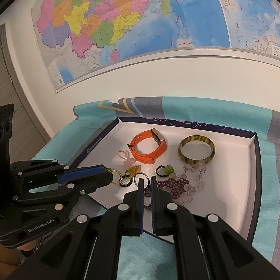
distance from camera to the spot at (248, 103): 194 millimetres
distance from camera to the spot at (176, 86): 275 millimetres
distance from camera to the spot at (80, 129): 415 millimetres
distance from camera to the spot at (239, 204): 115 millimetres
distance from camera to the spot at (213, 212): 123 millimetres
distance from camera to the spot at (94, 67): 358 millimetres
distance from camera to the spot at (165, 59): 245 millimetres
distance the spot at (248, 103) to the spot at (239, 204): 201 millimetres
